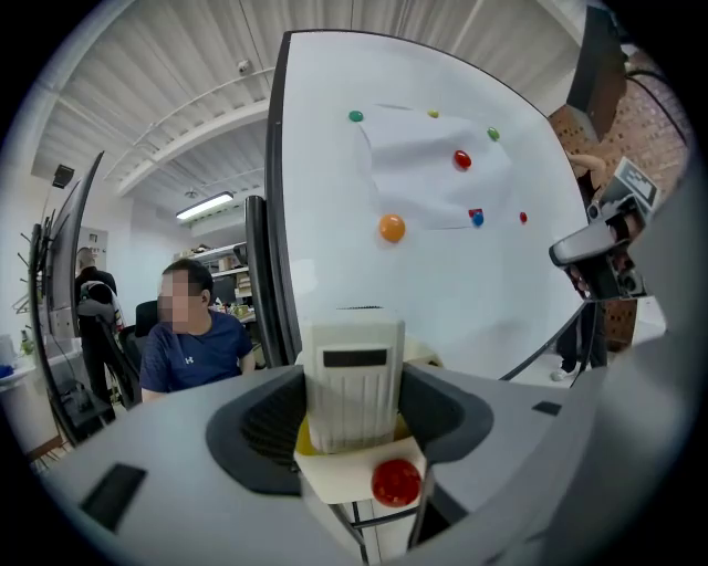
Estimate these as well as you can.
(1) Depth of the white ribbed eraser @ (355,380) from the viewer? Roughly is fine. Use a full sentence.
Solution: The white ribbed eraser @ (355,380) is at a depth of 4 in.
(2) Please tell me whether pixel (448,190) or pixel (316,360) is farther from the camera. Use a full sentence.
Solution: Looking at pixel (448,190) and pixel (316,360), the one further back is pixel (448,190).
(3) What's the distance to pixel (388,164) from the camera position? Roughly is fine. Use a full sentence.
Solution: The depth at pixel (388,164) is 7 in.
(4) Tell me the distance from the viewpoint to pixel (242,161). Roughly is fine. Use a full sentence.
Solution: The distance from the camera to pixel (242,161) is 92 in.
